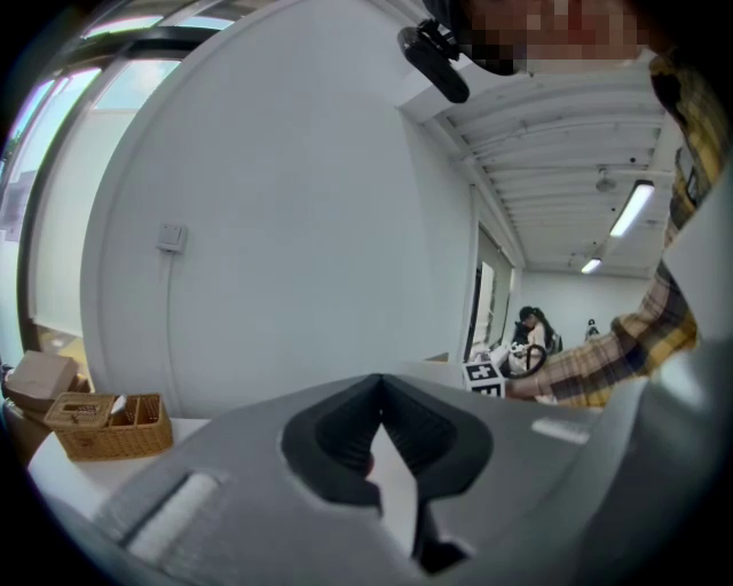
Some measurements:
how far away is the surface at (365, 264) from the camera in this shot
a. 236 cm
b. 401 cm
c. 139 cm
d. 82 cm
d. 82 cm
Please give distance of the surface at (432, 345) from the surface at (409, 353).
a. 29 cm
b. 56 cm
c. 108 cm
a. 29 cm
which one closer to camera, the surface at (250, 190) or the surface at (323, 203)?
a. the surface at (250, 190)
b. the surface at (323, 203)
a. the surface at (250, 190)
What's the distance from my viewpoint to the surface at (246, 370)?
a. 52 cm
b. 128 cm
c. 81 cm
a. 52 cm
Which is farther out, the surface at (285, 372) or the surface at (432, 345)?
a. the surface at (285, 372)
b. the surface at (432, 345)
b. the surface at (432, 345)
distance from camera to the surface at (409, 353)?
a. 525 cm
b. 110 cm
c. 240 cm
b. 110 cm
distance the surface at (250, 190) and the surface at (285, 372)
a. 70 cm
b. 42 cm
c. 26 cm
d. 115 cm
a. 70 cm
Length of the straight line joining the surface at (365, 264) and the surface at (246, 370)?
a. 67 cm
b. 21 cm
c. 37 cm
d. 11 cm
a. 67 cm
